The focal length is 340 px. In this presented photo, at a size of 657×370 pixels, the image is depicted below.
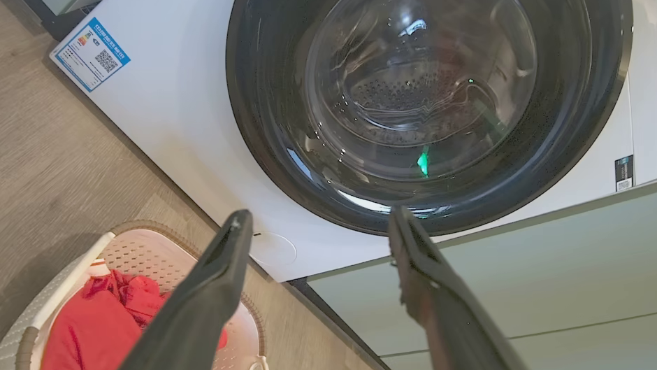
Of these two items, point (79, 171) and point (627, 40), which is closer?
point (627, 40)

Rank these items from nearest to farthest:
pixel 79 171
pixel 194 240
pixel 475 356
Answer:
pixel 475 356 → pixel 79 171 → pixel 194 240

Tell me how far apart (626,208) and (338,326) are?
0.746 metres

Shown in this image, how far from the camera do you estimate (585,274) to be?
2.159ft

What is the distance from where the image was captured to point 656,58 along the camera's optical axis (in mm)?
370

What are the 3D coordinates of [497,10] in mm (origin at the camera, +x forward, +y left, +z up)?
(372, -189, 195)

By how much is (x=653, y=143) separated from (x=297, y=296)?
755 millimetres

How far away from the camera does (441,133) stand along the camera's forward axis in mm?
490

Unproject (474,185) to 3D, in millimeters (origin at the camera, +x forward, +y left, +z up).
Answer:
(496, -212, -1)

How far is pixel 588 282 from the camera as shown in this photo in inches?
26.56

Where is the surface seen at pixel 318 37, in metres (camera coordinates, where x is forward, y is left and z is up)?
(0.424, 0.013, 0.185)

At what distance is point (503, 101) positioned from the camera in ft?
1.435

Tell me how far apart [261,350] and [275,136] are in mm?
311

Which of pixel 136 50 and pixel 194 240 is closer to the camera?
pixel 136 50

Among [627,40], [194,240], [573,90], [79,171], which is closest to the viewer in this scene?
[627,40]

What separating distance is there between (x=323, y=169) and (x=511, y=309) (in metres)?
0.582

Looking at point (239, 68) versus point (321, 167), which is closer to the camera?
point (239, 68)

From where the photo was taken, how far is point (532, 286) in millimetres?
708

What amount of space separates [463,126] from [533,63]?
116 millimetres

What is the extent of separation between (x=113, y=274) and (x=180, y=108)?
251 millimetres

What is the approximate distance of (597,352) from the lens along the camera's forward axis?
2.842ft

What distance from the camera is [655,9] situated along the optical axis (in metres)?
0.338

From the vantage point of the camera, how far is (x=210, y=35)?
0.428 metres
